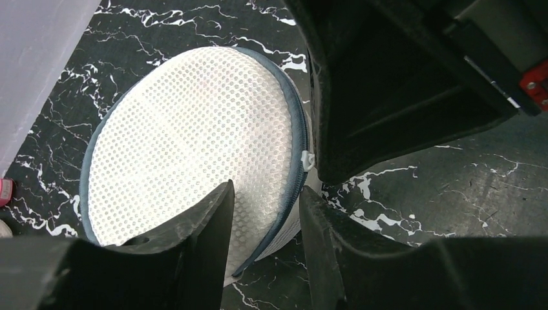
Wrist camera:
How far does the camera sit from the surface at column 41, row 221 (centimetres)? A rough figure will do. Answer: 39
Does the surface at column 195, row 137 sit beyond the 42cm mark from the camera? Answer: no
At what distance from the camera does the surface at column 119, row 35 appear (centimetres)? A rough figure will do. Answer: 43
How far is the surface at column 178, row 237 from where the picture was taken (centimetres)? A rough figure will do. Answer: 8
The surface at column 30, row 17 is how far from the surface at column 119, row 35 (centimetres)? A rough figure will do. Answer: 14
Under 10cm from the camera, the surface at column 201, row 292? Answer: yes
